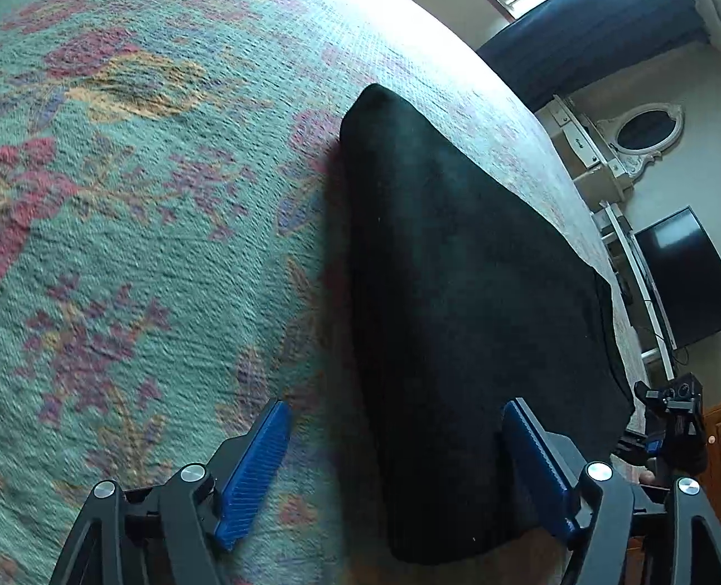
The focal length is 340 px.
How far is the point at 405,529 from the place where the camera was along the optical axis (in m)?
0.09

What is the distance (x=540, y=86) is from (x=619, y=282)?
80.93 inches

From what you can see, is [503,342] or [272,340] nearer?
[272,340]

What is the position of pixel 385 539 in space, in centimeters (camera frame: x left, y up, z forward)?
(-0.7, -9.5, 10.7)

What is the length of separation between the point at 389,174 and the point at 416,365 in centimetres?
8.9

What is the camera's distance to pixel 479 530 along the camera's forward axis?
86mm

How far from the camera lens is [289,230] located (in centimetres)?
14.5

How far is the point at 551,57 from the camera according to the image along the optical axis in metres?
2.16

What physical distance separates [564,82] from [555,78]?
0.366ft

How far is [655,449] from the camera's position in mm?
242

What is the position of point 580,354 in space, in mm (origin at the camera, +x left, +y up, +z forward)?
(-144, -39, 189)

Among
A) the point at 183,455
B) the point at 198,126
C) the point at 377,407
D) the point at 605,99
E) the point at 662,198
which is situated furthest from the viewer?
the point at 605,99

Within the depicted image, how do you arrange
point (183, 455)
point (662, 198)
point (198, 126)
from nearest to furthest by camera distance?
point (183, 455) → point (198, 126) → point (662, 198)

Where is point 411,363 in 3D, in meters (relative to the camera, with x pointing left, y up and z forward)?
(-0.017, -0.023, 0.111)

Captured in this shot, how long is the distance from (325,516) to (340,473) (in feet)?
0.06

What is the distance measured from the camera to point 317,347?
12.9 cm

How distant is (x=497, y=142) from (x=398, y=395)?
530mm

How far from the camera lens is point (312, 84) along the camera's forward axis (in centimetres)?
21.6

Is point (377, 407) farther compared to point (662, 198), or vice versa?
point (662, 198)

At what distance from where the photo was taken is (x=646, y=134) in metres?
1.90

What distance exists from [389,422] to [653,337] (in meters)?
1.98

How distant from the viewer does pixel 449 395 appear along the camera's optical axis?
4.19 inches

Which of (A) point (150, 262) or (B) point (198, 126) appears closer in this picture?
(A) point (150, 262)
